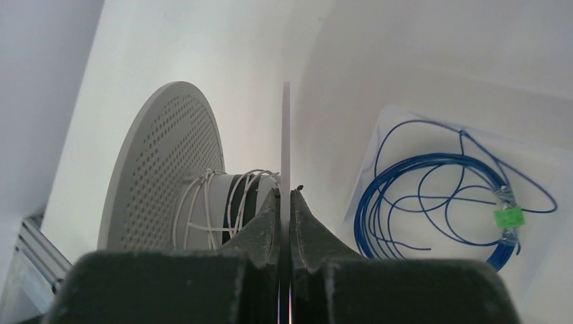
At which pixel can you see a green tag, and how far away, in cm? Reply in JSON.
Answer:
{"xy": [509, 217], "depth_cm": 24.3}

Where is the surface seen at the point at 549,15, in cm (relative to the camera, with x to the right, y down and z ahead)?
(22.2, -12.4, 24.6)

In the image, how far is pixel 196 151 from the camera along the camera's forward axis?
0.180 m

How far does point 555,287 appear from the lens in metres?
0.235

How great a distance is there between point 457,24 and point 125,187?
12.31 inches

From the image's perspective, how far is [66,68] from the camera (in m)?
0.578

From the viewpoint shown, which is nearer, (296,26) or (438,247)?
(438,247)

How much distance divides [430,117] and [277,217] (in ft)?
0.777

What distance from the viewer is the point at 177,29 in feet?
1.466

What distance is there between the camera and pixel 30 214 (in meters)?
0.635

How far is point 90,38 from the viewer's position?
0.589m

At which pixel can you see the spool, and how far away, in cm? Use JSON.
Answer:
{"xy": [169, 163], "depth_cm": 14.3}

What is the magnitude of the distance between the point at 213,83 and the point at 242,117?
74 millimetres

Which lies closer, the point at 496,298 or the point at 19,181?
the point at 496,298

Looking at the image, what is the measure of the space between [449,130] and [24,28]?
0.691 meters

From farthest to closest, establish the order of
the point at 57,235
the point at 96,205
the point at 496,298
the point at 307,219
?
the point at 57,235 → the point at 96,205 → the point at 307,219 → the point at 496,298

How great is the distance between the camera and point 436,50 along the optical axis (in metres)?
0.284

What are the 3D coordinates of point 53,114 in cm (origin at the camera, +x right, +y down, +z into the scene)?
(-48.4, -9.8, 59.3)

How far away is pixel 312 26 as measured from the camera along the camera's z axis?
0.345 meters
